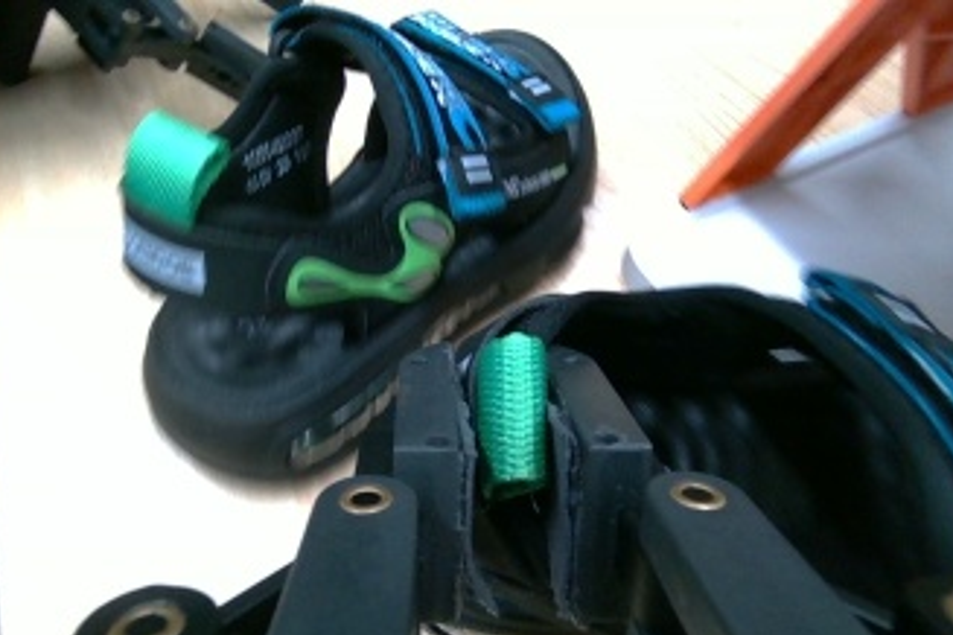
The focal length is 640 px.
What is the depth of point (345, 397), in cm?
17.2
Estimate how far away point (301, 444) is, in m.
0.170
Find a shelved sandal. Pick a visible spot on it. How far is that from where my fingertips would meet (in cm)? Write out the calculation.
Where the fingertips would meet: pixel (489, 386), depth ≈ 11.2 cm
Shelved sandal: pixel (319, 272), depth ≈ 14.6 cm
Forward = object depth - fingertip depth = 14.6 - 11.2 = 3.4 cm
Right of the fingertips ≈ -3.6 cm
Down from the fingertips ≈ -2.4 cm
Total distance = sqrt(forward^2 + right^2 + down^2) = sqrt(3.4^2 + (-3.6)^2 + (-2.4)^2) = 5.5 cm
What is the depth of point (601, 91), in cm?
27.8
